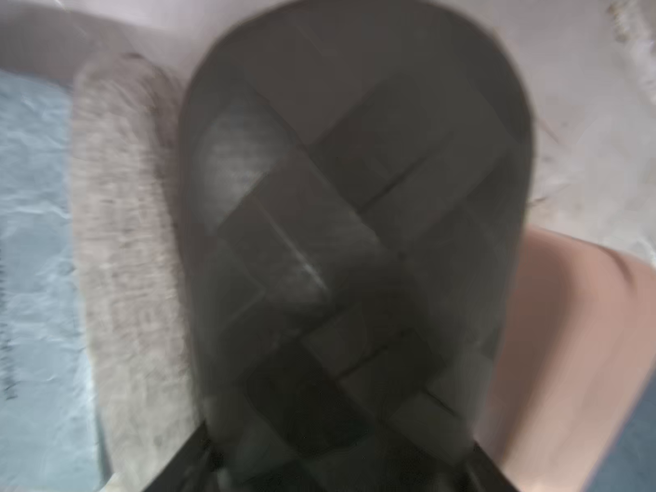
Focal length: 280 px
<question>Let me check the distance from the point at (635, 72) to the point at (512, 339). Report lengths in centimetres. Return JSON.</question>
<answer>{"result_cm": 12.9}</answer>
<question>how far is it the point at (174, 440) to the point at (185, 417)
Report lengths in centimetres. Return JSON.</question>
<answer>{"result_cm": 0.8}</answer>
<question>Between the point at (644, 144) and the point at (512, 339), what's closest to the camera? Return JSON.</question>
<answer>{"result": "point at (512, 339)"}</answer>
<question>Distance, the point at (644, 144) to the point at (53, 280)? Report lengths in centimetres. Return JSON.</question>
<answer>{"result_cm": 25.3}</answer>
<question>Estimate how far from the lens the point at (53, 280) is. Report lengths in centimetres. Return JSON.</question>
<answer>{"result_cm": 9.8}</answer>
